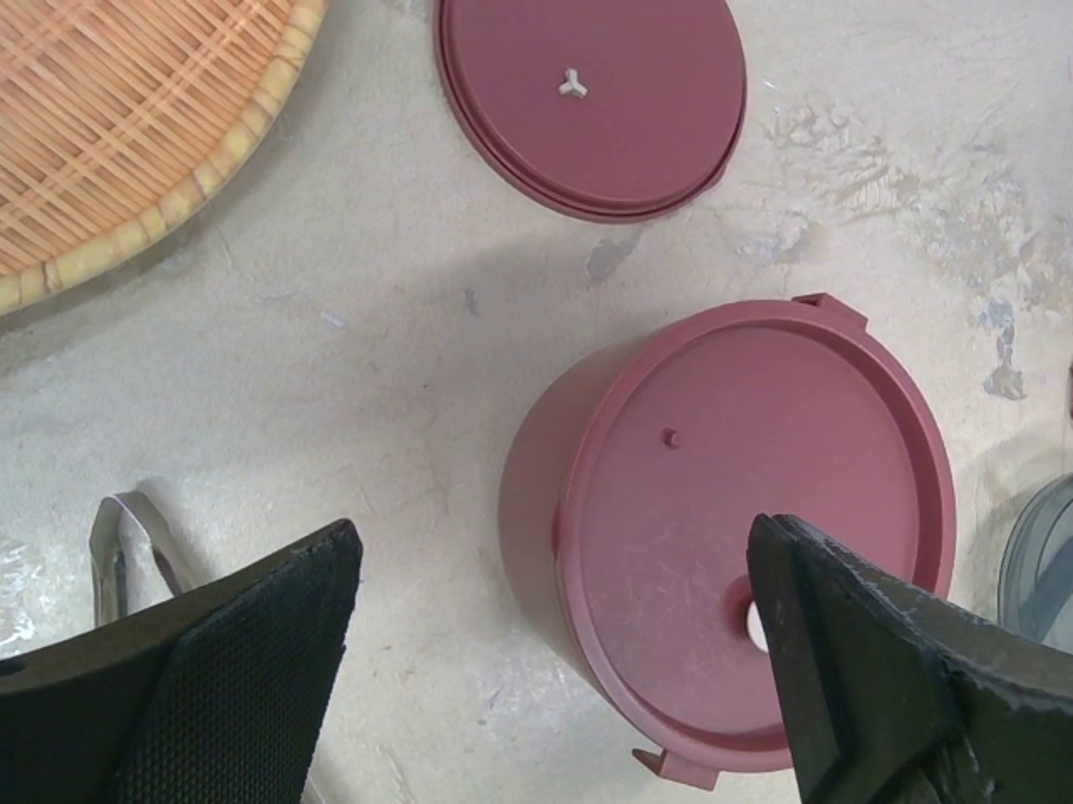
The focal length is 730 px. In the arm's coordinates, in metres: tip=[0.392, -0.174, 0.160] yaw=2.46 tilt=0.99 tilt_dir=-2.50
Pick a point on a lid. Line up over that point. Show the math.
Lid: pixel (597, 87)
Spot straight below the gripper: (451, 501)
Gap right in the image ≈ 0.053 m
Gap up in the image ≈ 0.174 m
Image right, in the arm's axes = (cos(yaw), sin(yaw)) = (cos(2.46), sin(2.46)) = (-0.777, 0.630)
Image up, in the arm's axes = (-sin(yaw), cos(yaw)) = (-0.630, -0.777)
Move = gap right * image right + gap up * image up = 0.053 * (-0.777, 0.630) + 0.174 * (-0.630, -0.777) = (-0.151, -0.102) m
Target = tip + move = (0.392, -0.174) + (-0.151, -0.102) = (0.241, -0.276) m
Distance to move = sqrt((-0.151)^2 + (-0.102)^2) = 0.182 m
Lined up before moving (within 0.02 m)? 0.182 >= 0.02, so no
